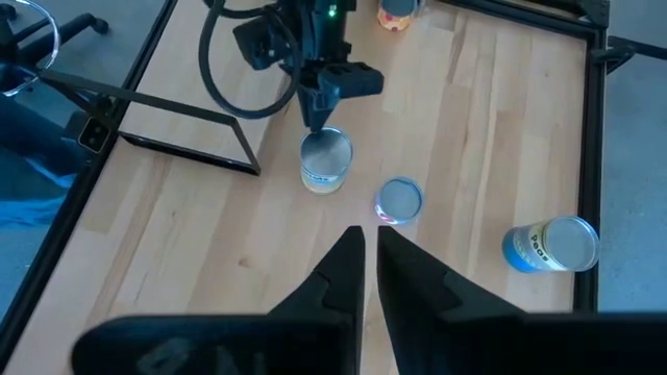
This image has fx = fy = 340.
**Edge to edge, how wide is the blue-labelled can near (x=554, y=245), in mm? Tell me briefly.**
65 millimeters

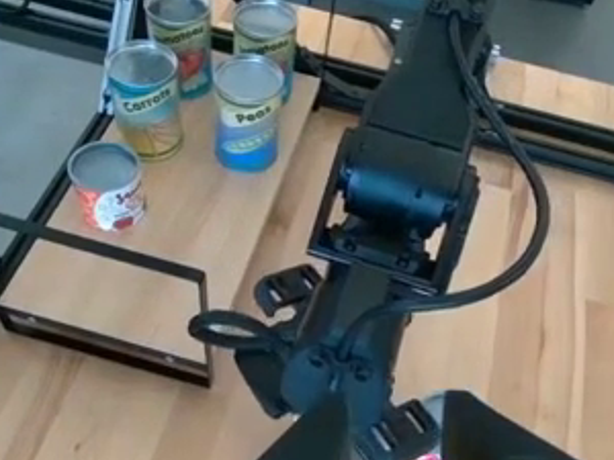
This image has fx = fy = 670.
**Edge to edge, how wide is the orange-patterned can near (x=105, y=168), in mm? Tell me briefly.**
59 millimeters

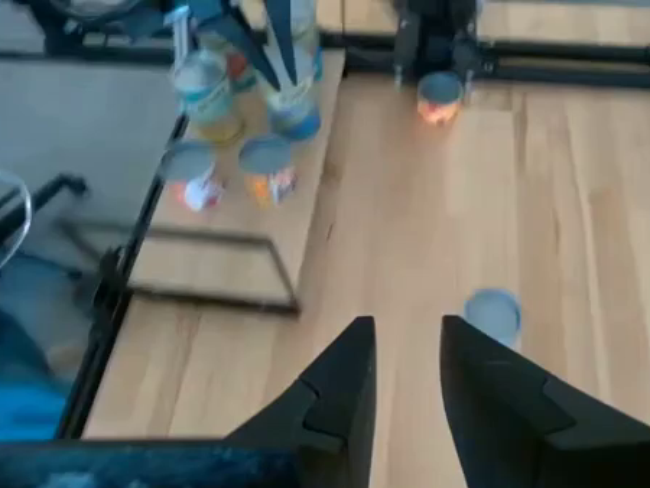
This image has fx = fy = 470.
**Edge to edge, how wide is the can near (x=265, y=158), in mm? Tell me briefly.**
51 millimeters

